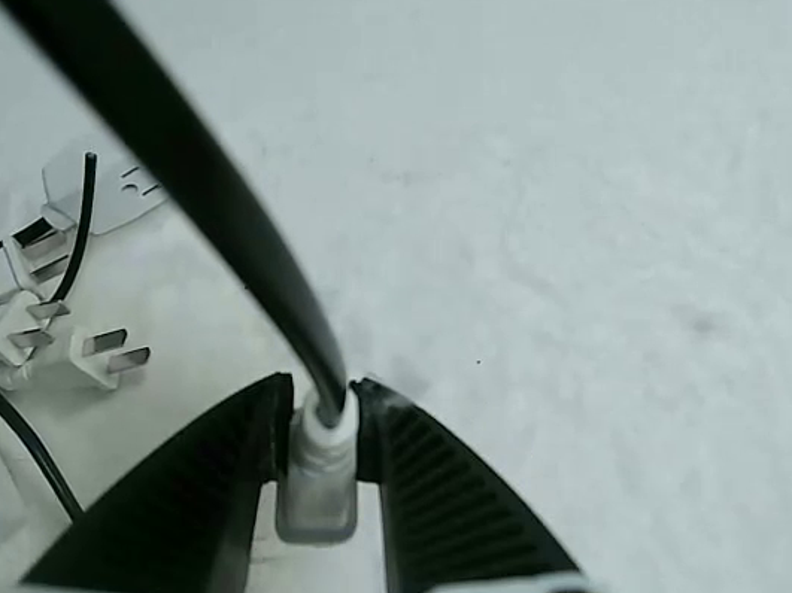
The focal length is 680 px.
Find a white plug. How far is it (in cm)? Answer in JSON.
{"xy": [313, 476], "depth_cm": 12.5}
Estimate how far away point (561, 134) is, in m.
0.233
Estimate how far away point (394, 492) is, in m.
0.104
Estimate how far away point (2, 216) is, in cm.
26.5
